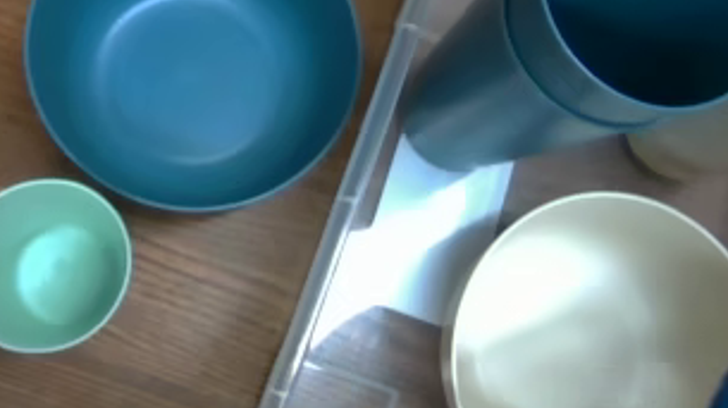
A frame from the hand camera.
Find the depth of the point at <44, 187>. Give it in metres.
approximately 0.33 meters

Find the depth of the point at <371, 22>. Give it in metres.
approximately 0.47 meters

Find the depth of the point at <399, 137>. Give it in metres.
approximately 0.46 meters

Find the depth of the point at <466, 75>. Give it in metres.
approximately 0.34 meters

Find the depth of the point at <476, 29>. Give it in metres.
approximately 0.33 meters

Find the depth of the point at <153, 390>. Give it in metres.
approximately 0.41 meters

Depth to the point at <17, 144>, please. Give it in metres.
approximately 0.41 meters

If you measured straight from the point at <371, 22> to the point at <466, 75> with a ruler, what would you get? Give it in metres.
approximately 0.15 meters

